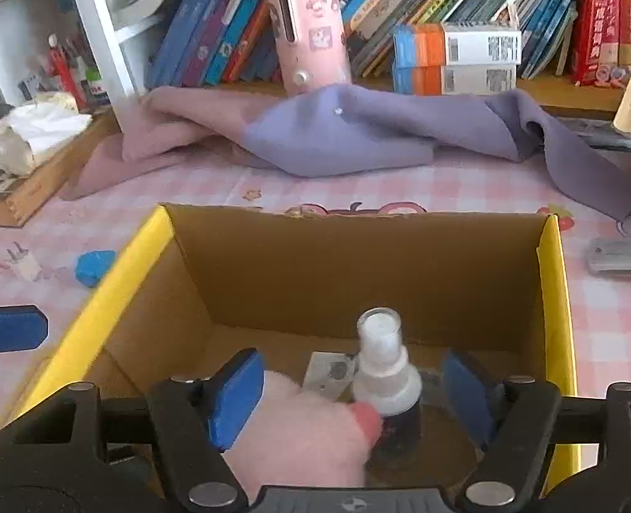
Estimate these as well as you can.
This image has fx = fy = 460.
the spot at pixel (195, 59) distance from viewpoint (millimeters) ... 660
the spot at pixel (432, 397) observed depth (millimeters) ... 284
the spot at pixel (53, 123) camera range (millimeters) ... 531
estimated depth of the spot at pixel (423, 224) (millimeters) ... 247
3D dist the spot at pixel (423, 224) to the spot at pixel (432, 397) (millimeters) ... 114
depth reading for the spot at pixel (476, 255) (millimeters) ... 249
the spot at pixel (435, 474) z-depth (millimeters) ... 249
